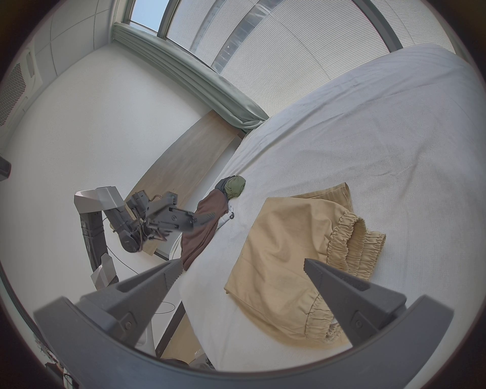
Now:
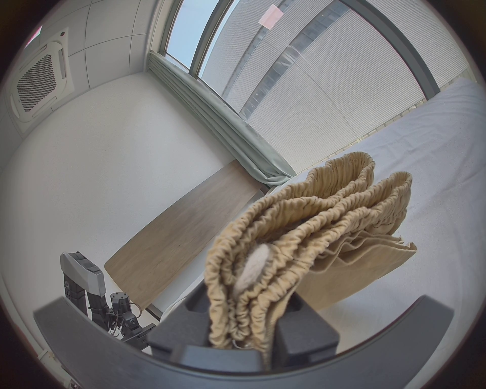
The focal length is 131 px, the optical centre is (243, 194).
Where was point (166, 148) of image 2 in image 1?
[145, 108]
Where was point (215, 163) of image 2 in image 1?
[193, 115]
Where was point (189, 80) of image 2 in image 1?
[158, 42]
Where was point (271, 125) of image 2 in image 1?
[243, 75]
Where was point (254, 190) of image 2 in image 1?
[233, 135]
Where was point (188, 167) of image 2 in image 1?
[169, 122]
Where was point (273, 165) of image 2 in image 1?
[247, 111]
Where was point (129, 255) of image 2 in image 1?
hidden
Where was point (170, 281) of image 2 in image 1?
hidden
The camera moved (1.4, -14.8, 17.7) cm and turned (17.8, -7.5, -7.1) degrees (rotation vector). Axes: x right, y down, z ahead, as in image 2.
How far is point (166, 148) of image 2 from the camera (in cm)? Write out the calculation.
In image 1: (145, 108)
Lens distortion: too large to triangulate
Estimated depth ≈ 106.7 cm
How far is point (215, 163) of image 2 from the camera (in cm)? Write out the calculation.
In image 1: (193, 115)
Lens distortion: too large to triangulate
Estimated depth ≈ 124.6 cm
